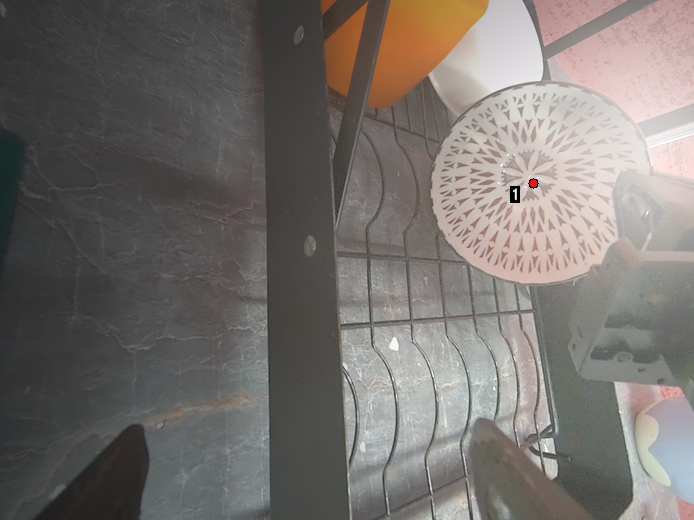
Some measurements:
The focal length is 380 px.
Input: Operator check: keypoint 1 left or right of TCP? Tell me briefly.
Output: right
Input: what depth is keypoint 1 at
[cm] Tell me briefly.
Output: The camera is 25.2cm from keypoint 1.
